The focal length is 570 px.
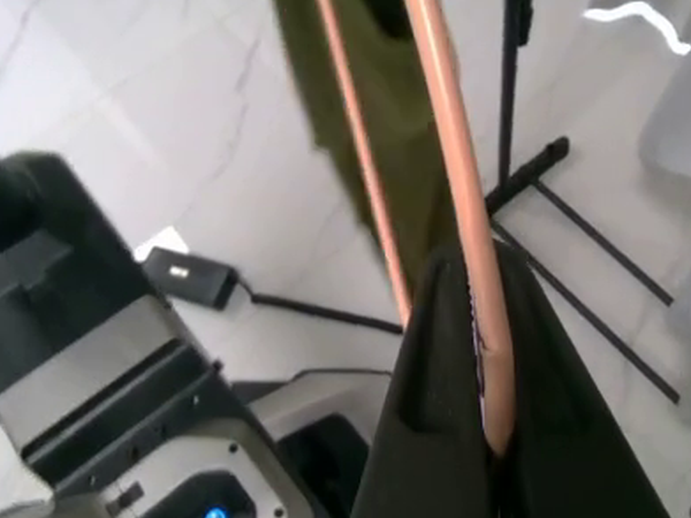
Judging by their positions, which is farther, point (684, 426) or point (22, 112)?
point (22, 112)

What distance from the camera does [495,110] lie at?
138.0 centimetres

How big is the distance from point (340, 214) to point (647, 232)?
2.276 feet

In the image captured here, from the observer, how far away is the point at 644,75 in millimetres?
1354

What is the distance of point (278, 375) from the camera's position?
3.953 ft

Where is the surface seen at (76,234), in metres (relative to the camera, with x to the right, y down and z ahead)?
(-0.231, -0.021, 0.527)

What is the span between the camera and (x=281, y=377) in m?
1.202

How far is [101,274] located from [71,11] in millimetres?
1593

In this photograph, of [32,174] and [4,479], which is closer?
[32,174]

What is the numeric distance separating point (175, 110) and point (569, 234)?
1.048 meters

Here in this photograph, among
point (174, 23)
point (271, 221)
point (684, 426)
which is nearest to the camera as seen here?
point (684, 426)

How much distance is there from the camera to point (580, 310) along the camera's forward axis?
1.135 meters

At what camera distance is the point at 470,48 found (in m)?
1.477

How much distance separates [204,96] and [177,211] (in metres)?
0.346

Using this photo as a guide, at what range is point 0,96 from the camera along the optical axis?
1.679 metres

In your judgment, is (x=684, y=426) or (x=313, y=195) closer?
(x=684, y=426)

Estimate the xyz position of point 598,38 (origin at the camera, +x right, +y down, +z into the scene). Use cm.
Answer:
(65.9, -58.2, 142.7)

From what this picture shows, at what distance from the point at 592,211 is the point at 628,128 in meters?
0.251

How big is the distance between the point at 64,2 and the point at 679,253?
183.6 cm

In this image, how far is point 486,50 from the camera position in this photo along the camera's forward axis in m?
1.467

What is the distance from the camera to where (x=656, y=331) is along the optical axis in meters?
1.094

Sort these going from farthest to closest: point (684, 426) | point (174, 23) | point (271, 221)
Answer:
point (174, 23) > point (271, 221) > point (684, 426)

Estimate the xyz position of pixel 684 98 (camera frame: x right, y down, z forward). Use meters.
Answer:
(0.500, -0.240, 0.787)
